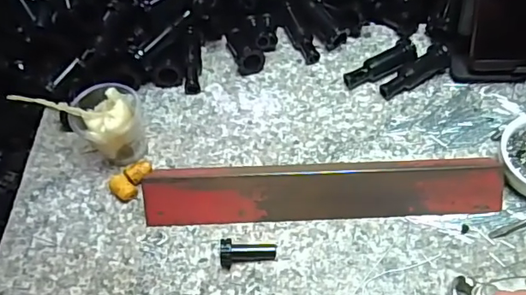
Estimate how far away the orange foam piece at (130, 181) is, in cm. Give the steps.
Edges: (111, 193), (152, 166)
True size: about 3.7 cm
Size in pixels = sqrt((152 - 111)^2 + (193 - 166)^2) = 49 px
Focal length: about 520 px
Distance from the camera = focal length * true size / size in pixels = 520 * 3.7 / 49 = 39.3 cm
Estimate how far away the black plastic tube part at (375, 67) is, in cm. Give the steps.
Edges: (346, 86), (414, 45)
True size: about 6.9 cm
Size in pixels = sqrt((414 - 346)^2 + (86 - 45)^2) = 79 px
Distance from the camera = focal length * true size / size in pixels = 520 * 6.9 / 79 = 45.4 cm
